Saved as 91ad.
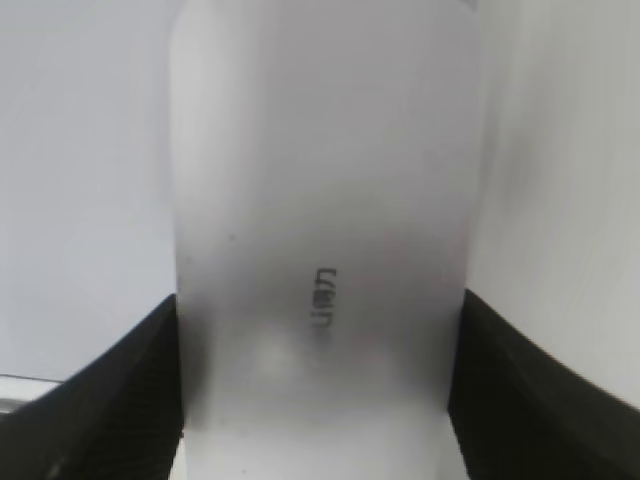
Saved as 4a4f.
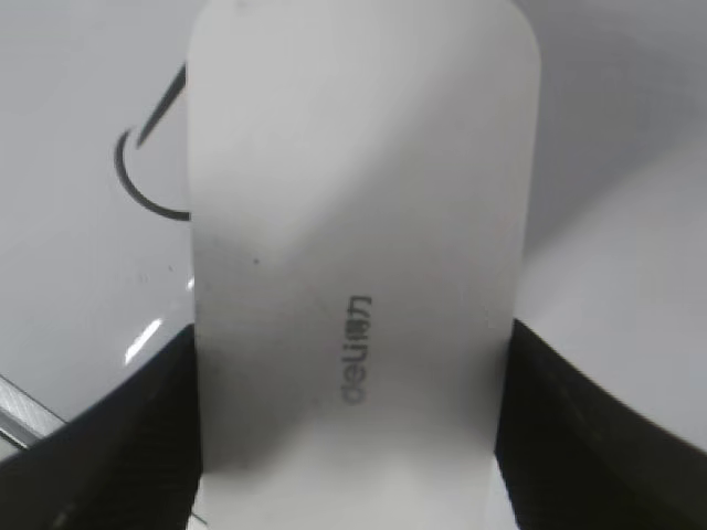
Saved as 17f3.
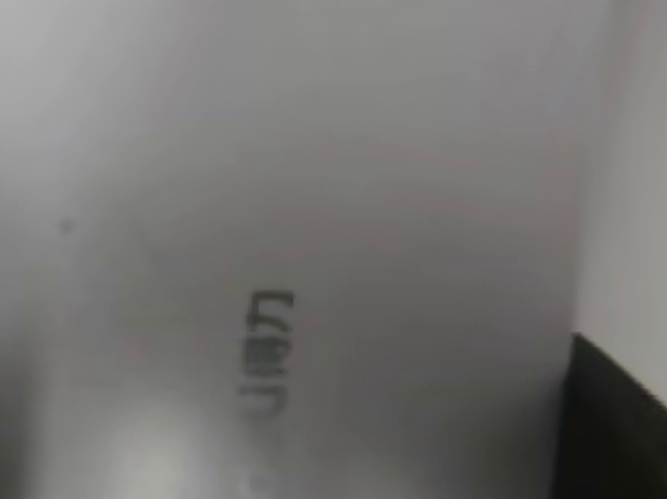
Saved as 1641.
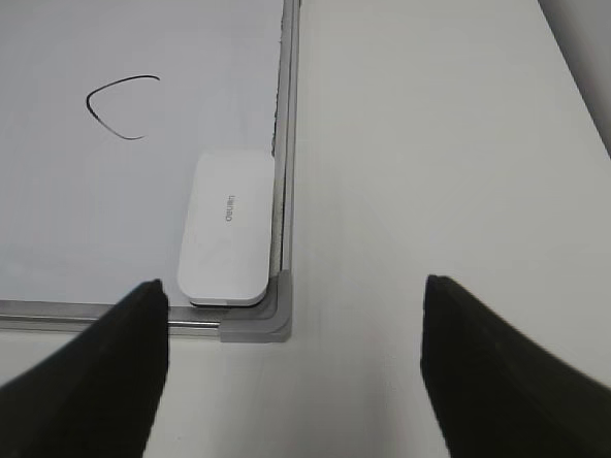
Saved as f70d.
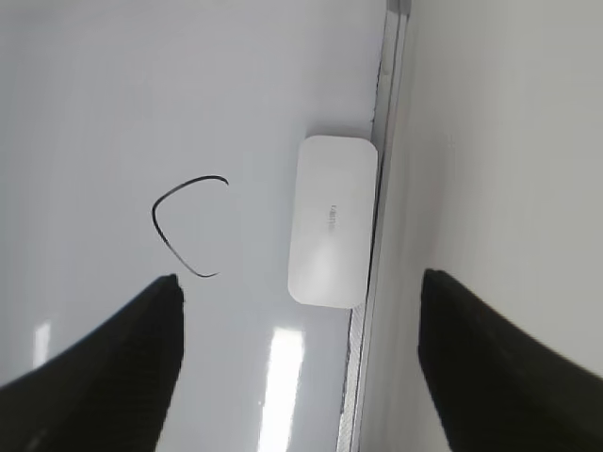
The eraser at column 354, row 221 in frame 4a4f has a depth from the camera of 10cm.
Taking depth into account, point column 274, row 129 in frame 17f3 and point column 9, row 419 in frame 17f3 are 4cm apart.
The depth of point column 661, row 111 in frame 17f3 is 23cm.
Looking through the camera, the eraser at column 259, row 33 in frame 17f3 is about 11cm away.
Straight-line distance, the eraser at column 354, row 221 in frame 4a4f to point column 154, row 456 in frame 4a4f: 5cm.
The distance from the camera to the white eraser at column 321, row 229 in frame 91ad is 11cm.
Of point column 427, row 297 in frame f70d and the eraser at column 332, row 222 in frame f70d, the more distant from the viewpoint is the eraser at column 332, row 222 in frame f70d.
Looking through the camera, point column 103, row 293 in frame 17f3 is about 11cm away.
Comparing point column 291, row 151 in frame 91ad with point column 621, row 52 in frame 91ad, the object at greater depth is point column 621, row 52 in frame 91ad.
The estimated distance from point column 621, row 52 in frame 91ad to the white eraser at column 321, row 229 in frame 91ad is 17cm.
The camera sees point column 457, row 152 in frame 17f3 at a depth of 11cm.
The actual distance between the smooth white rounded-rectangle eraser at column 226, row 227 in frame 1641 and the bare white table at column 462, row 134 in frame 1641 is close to 24cm.
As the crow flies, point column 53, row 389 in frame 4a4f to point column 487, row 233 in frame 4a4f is 19cm.
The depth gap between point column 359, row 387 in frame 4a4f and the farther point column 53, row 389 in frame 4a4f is 10cm.
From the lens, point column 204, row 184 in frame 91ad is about 11cm away.
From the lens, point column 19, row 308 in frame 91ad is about 21cm away.
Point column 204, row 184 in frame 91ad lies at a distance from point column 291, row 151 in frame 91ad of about 2cm.
